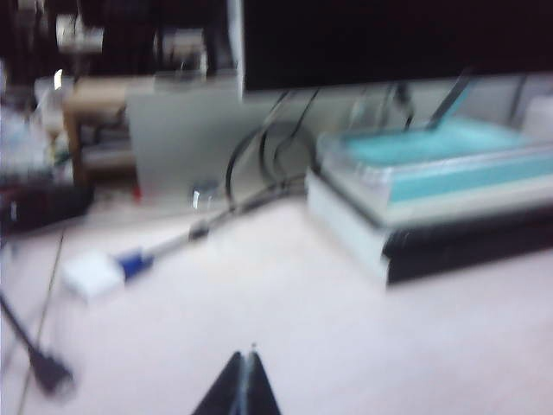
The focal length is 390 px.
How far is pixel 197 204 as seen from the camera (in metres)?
0.56

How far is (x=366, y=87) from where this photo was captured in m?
0.41

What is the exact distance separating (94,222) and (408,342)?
413mm

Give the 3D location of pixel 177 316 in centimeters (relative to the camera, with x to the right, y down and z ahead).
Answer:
(-9.9, 10.0, 36.7)

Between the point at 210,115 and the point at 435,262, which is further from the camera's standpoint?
the point at 210,115

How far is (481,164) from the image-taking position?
1.465 ft

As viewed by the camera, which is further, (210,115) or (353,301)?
(210,115)

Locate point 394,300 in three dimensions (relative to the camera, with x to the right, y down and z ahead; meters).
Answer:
(0.110, 0.091, 0.390)

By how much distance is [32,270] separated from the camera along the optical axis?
1.415ft

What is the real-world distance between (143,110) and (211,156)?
4.23 inches

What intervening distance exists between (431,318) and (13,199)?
50.9 centimetres

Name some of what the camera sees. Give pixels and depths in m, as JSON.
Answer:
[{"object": "books", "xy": [431, 190], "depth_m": 0.424}]

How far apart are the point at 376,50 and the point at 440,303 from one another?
0.852ft

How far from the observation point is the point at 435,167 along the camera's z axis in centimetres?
43.1

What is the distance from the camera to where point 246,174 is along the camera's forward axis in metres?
0.58

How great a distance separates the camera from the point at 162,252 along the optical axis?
1.523 feet

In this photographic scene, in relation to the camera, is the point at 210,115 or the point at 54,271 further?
the point at 210,115

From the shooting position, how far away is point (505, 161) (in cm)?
45.7
